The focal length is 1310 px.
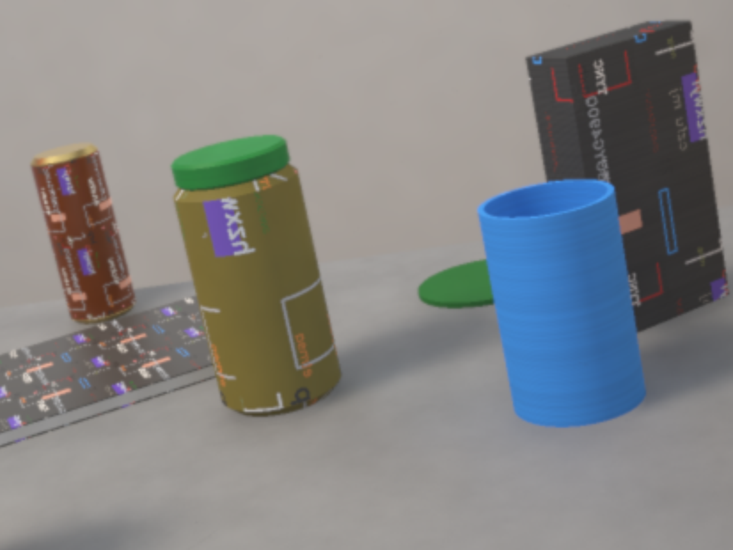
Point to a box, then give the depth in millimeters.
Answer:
(641, 148), 744 millimeters

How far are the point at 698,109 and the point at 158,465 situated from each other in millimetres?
367

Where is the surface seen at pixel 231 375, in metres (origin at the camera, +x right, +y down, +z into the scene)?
(-0.077, 0.057, 0.743)

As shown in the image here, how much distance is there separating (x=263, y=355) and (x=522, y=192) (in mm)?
170

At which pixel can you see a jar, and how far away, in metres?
(256, 275), 0.719 metres

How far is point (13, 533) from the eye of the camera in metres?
0.66

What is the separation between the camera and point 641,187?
0.75 metres

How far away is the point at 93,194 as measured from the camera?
0.98 metres

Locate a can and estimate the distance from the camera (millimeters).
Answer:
[84,233], 978 millimeters

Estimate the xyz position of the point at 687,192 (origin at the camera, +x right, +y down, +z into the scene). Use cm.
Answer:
(18.5, -4.8, 76.6)

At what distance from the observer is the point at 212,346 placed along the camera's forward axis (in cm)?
74.9

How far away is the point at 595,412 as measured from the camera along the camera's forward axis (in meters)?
0.66

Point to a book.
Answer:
[68,378]

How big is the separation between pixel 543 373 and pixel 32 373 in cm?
38.7

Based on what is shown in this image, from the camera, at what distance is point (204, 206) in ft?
2.33

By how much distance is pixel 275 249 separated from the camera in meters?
0.72

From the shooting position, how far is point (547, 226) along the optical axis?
2.063 ft

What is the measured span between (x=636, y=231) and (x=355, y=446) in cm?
20.6
